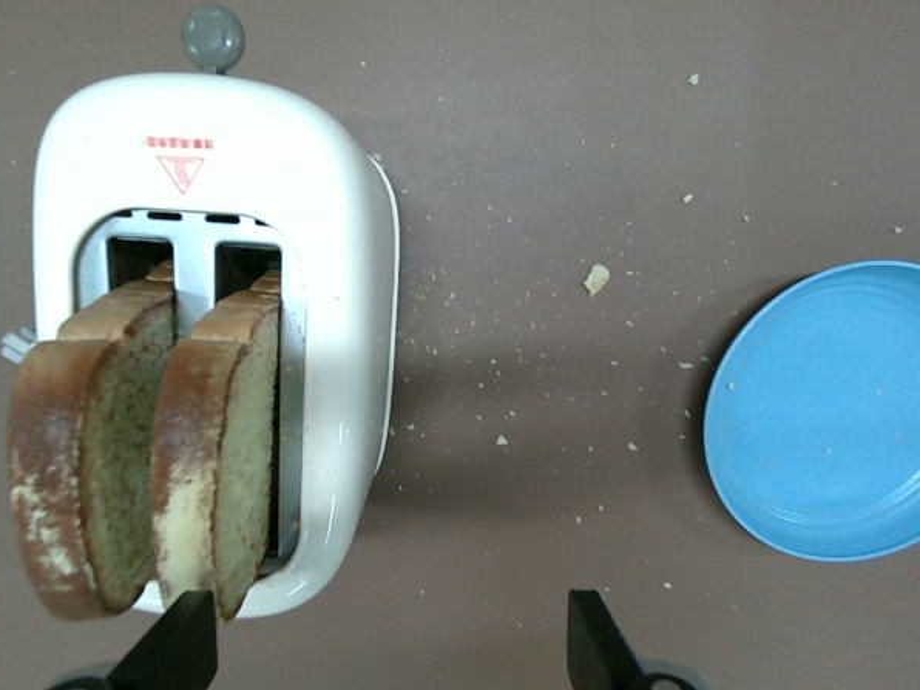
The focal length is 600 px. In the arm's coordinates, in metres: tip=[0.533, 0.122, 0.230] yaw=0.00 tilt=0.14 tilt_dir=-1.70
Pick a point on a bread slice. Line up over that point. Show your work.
Bread slice: pixel (88, 385)
Where the gripper would land: (422, 390)
Error right in the picture ≈ -0.090 m
Error up in the picture ≈ 0.058 m
Picture right, in the arm's axes = (cos(yaw), sin(yaw)) = (cos(0.00), sin(0.00)) = (1.000, 0.000)
Picture up, in the arm's axes = (-sin(yaw), cos(yaw)) = (0.000, 1.000)
Move = error right · picture right + error up · picture up = -0.090 · (1.000, 0.000) + 0.058 · (0.000, 1.000) = (-0.090, 0.058) m
Target = tip + move = (0.533, 0.122) + (-0.090, 0.058) = (0.443, 0.180) m
Distance to move = √((-0.090)² + 0.058²) = 0.107 m
Lined up before moving (within 0.02 m)? 0.107 ≥ 0.02, so no
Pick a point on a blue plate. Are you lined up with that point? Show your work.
Blue plate: pixel (812, 417)
Where the gripper would land: (422, 390)
Error right in the picture ≈ 0.261 m
Error up in the picture ≈ -0.023 m
Picture right, in the arm's axes = (cos(yaw), sin(yaw)) = (cos(0.00), sin(0.00)) = (1.000, 0.000)
Picture up, in the arm's axes = (-sin(yaw), cos(yaw)) = (0.000, 1.000)
Move = error right · picture right + error up · picture up = 0.261 · (1.000, 0.000) + (-0.023) · (0.000, 1.000) = (0.261, -0.023) m
Target = tip + move = (0.533, 0.122) + (0.261, -0.023) = (0.794, 0.099) m
Distance to move = √(0.261² + (-0.023)²) = 0.262 m
Lined up (within 0.02 m)? 0.262 ≥ 0.02, so no
